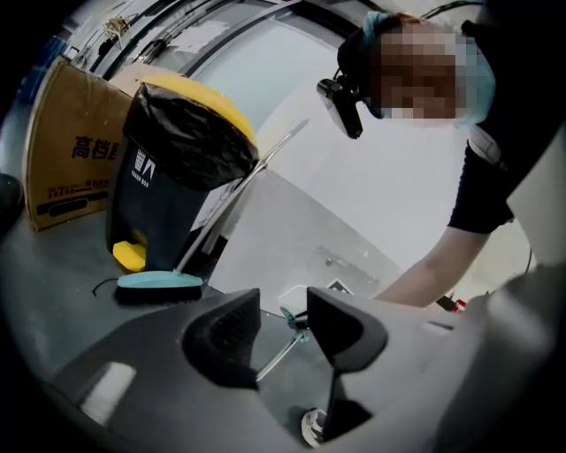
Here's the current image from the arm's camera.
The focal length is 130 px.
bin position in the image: (169, 185)
